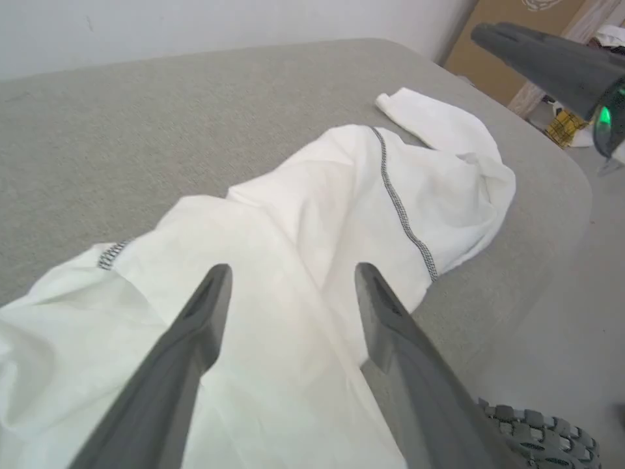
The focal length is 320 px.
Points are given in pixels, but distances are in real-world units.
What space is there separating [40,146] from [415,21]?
38.06 inches

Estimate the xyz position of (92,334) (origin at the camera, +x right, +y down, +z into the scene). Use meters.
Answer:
(-0.118, 0.054, 0.167)

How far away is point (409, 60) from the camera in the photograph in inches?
22.67

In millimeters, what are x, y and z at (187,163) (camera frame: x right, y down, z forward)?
(-108, -61, 271)

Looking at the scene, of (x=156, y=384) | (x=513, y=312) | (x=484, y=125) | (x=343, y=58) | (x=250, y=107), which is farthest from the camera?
(x=343, y=58)

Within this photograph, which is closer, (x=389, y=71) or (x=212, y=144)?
(x=212, y=144)

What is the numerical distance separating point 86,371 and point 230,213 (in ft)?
0.370

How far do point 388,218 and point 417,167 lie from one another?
3.05 inches

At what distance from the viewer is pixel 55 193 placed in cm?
22.5

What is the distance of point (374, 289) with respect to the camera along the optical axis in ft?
0.301

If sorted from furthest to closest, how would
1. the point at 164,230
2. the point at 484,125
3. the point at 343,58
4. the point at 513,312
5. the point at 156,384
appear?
1. the point at 343,58
2. the point at 484,125
3. the point at 513,312
4. the point at 164,230
5. the point at 156,384

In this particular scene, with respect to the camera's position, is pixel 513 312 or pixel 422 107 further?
pixel 422 107

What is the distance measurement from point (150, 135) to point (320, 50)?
13.65 inches

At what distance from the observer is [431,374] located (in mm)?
67

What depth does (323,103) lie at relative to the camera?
0.387 metres

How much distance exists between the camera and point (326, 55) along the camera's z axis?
497 millimetres

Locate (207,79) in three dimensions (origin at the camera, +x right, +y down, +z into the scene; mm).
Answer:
(-126, -185, 373)

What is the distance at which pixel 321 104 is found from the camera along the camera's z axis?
1.267 ft

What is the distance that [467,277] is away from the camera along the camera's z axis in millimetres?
284

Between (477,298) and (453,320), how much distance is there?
38 millimetres

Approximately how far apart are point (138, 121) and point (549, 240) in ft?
1.426

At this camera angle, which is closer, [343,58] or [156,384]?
[156,384]

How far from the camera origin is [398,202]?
1.006 feet
